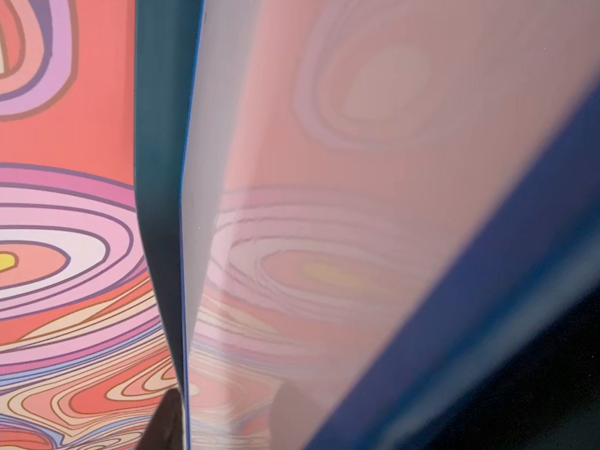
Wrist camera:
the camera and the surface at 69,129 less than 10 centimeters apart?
nope

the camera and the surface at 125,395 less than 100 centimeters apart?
yep

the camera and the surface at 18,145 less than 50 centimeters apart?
yep

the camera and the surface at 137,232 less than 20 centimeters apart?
nope

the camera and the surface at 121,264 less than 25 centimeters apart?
nope

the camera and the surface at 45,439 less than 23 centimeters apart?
nope

